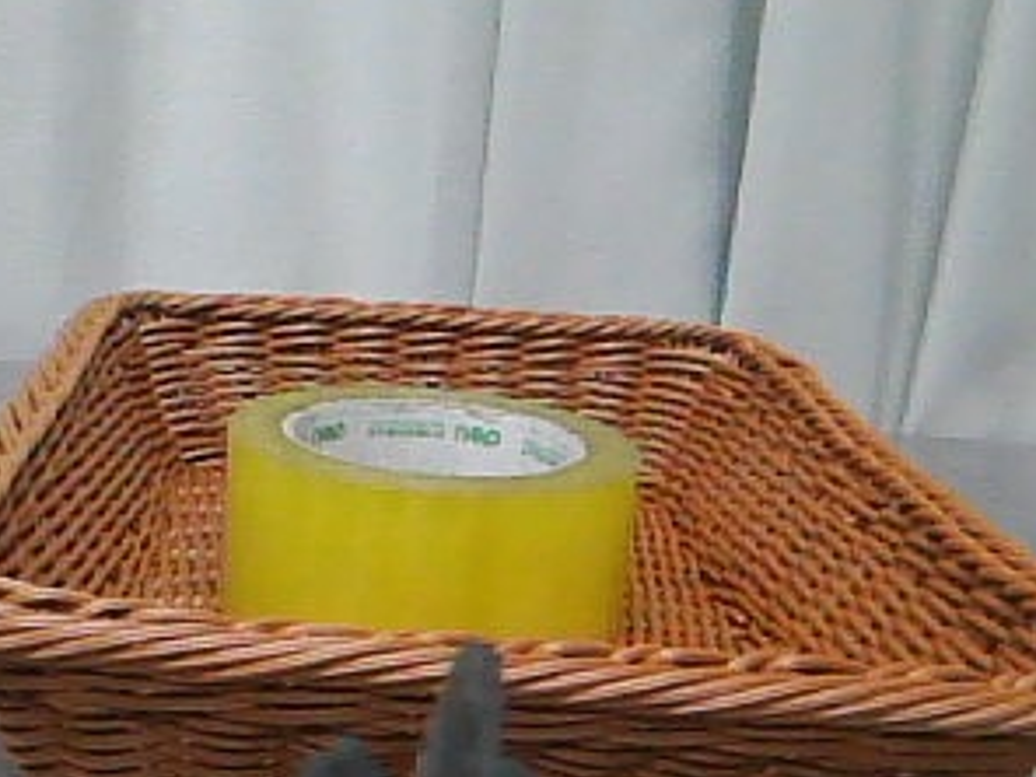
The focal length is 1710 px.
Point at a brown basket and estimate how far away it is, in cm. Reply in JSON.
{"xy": [841, 673], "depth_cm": 31.1}
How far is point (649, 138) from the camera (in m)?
0.771
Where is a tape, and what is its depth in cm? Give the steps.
Pixel: (383, 505)
Edges: (227, 496), (632, 525)
Apparent span = sqrt((632 - 227)**2 + (525 - 496)**2) = 406 px
Real span ~ 10.4 cm
Depth = focal length * real span / apparent span = 1710 * 10.4 / 406 = 43.8 cm
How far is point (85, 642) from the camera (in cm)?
29.3
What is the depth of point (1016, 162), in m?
0.787
